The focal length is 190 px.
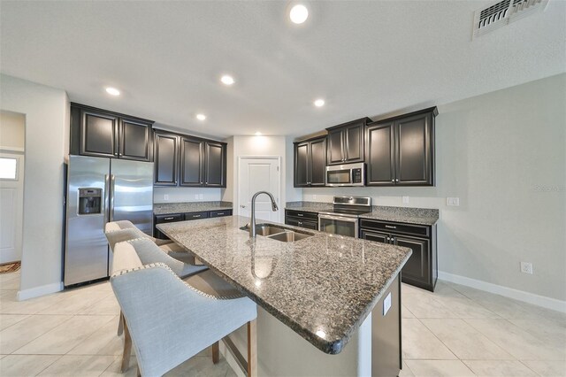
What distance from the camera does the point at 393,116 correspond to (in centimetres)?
304

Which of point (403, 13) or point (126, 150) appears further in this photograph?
point (126, 150)

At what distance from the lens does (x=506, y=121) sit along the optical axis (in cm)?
236

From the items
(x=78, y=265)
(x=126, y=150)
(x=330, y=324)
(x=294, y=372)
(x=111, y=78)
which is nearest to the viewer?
(x=330, y=324)

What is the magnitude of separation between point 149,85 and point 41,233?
2.22m

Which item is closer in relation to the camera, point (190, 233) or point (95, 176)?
point (190, 233)

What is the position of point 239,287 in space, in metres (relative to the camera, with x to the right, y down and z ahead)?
(-0.18, 0.42, 0.81)

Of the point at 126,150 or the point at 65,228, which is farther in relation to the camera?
the point at 126,150

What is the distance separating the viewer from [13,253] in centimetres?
326

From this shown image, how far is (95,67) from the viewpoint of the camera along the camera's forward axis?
1.94m

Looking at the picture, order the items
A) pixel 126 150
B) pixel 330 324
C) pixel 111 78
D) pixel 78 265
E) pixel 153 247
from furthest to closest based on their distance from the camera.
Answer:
pixel 126 150, pixel 78 265, pixel 111 78, pixel 153 247, pixel 330 324

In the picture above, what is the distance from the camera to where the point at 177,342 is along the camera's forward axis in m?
0.81

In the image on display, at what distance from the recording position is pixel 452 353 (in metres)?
1.53

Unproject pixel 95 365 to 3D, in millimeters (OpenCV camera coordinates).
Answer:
(-1393, 1314, 1434)

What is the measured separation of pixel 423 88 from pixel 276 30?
193 centimetres

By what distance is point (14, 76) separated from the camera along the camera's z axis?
2.14 m

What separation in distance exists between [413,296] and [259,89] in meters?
3.12

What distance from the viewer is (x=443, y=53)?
1728mm

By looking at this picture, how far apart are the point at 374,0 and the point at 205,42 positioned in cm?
129

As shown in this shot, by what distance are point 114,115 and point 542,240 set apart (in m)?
5.82

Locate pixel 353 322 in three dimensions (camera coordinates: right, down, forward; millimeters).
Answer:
(204, 389, 559)

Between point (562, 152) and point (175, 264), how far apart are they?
3.95 metres

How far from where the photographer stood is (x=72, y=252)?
8.07ft
